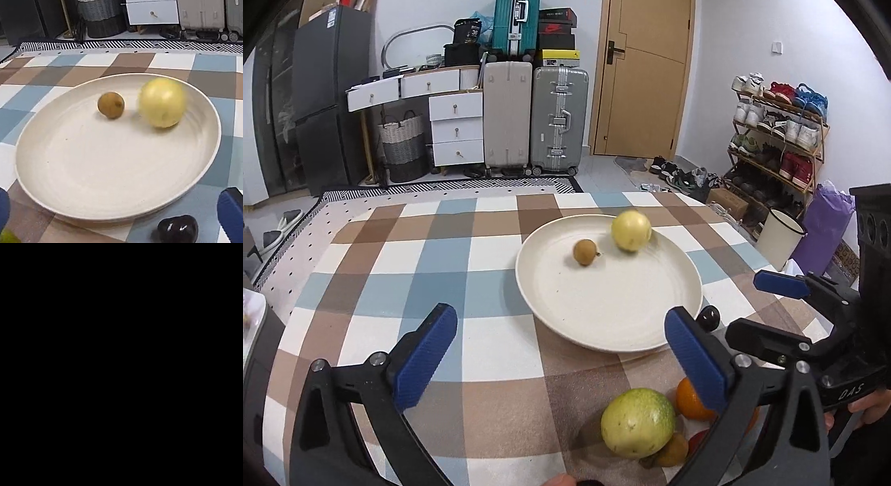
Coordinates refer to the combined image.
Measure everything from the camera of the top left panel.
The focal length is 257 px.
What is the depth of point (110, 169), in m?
0.228
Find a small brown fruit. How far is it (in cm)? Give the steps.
Pixel: (110, 104)
Opposite edges: (100, 96), (122, 113)
Size in pixels = √((122 − 100)² + (113 − 96)²) = 28 px
Real size ≈ 3.0 cm
Depth = focal length × real size / size in pixels = 257 × 3.0 / 28 = 27.5 cm
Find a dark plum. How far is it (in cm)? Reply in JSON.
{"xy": [178, 232], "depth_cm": 14.9}
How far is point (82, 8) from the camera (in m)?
1.787
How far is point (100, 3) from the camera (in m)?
1.696
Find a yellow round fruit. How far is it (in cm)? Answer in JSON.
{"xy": [162, 102], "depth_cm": 23.5}
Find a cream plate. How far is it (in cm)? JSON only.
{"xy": [102, 177], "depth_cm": 22.3}
